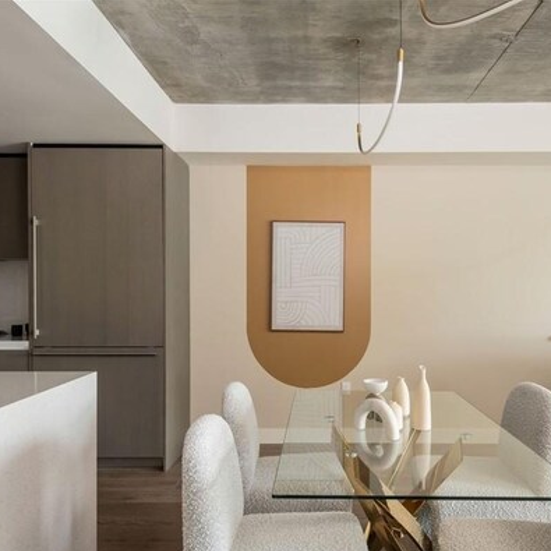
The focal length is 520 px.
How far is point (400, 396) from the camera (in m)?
2.178
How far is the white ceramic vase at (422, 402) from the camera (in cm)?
206.4
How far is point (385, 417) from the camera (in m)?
1.987
